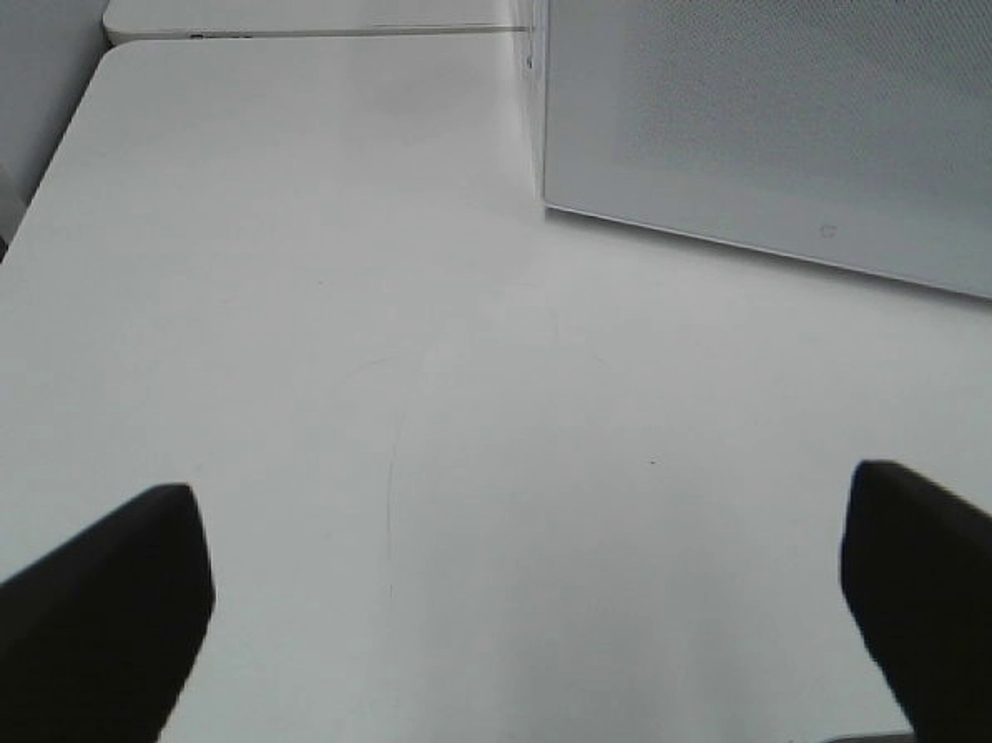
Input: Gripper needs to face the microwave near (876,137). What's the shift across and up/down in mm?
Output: 181 millimeters right / 31 millimeters up
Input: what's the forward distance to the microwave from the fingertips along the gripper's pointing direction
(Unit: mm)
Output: 327 millimeters
